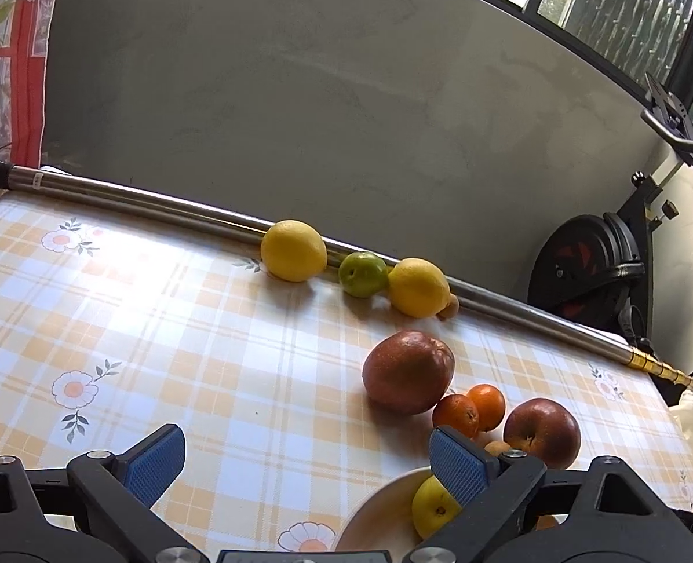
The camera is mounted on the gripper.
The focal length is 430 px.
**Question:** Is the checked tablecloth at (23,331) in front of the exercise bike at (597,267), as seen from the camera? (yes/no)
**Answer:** Yes.

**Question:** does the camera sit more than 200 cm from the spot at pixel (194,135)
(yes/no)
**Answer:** No.

